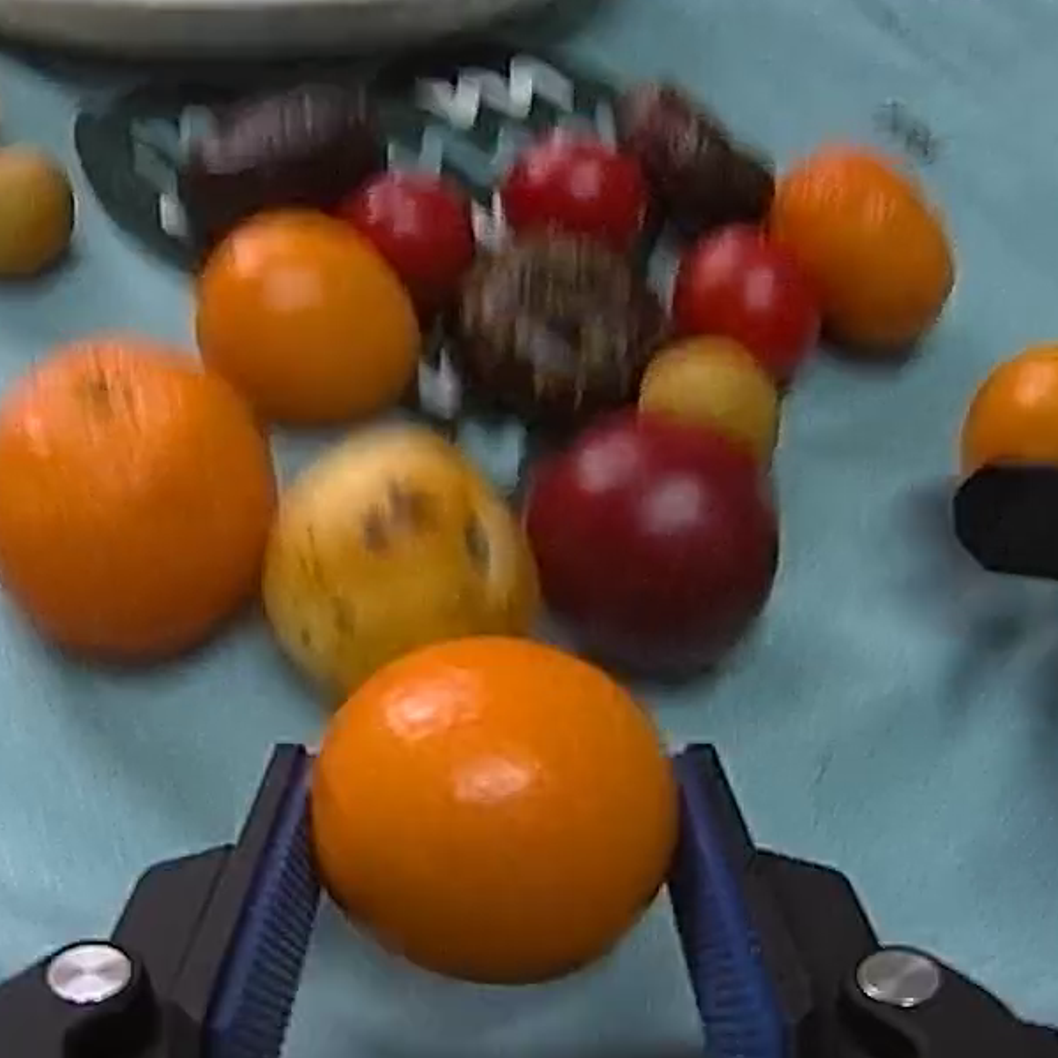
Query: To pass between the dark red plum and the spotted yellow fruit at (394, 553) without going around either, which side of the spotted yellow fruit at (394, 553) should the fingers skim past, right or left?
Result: Right
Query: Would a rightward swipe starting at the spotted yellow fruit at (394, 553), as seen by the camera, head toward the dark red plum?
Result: Yes
